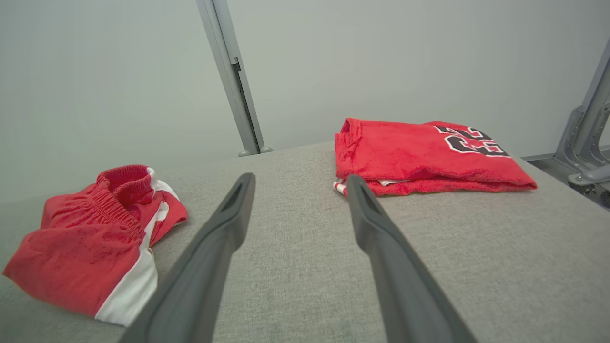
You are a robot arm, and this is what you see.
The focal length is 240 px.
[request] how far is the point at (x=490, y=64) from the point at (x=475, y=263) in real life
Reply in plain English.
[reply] As the crow flies, the point at (x=475, y=263) to the point at (x=490, y=64) is 66.3 centimeters.
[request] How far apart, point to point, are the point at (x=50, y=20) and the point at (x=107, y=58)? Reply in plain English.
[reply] Between the point at (x=50, y=20) and the point at (x=107, y=58), the distance is 14.7 centimeters.
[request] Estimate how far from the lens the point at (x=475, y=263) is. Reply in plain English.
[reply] The depth of the point at (x=475, y=263) is 18.2 centimeters.
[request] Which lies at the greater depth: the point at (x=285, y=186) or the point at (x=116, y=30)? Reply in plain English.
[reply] Given the point at (x=285, y=186) and the point at (x=116, y=30), the farther one from the lens is the point at (x=116, y=30).
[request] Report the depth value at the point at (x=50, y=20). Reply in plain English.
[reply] The point at (x=50, y=20) appears at a camera distance of 51.3 centimeters.
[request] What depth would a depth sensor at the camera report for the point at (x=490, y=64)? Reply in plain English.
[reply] In camera coordinates, the point at (x=490, y=64) has a depth of 60.3 centimeters.
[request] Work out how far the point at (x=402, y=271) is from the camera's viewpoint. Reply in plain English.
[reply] The point at (x=402, y=271) appears at a camera distance of 6.7 centimeters.
